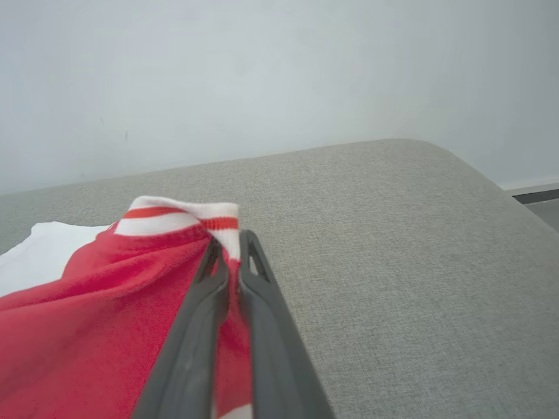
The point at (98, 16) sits 16 in from the camera.
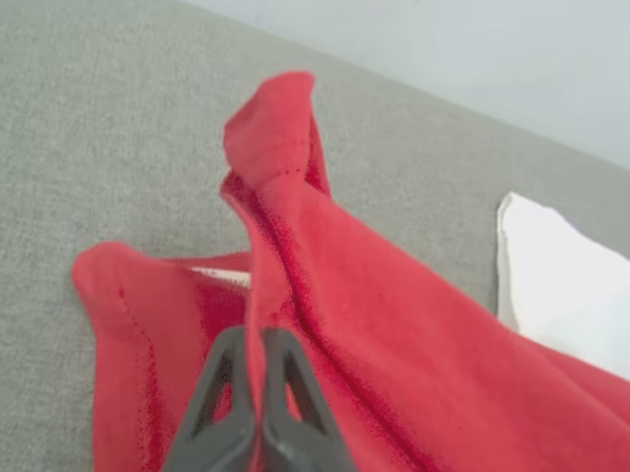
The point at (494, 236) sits 12 in from the camera.
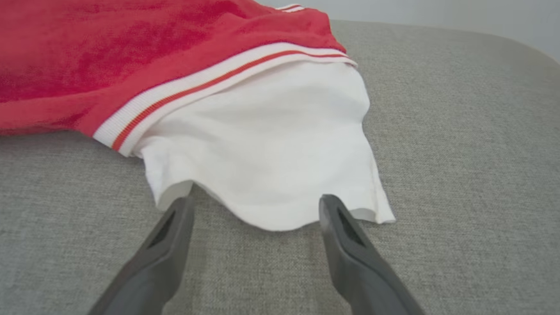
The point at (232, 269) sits 5 in from the camera.
